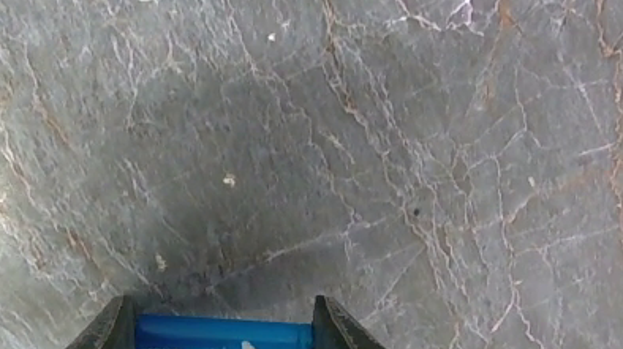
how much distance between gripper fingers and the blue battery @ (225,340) Estimated at 7 mm.
